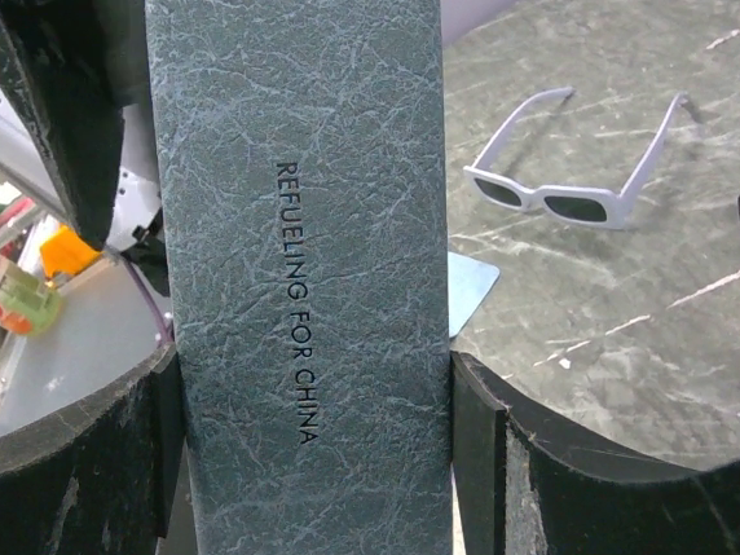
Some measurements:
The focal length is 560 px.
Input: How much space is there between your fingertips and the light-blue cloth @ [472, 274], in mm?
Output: 355
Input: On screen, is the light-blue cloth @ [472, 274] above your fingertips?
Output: yes
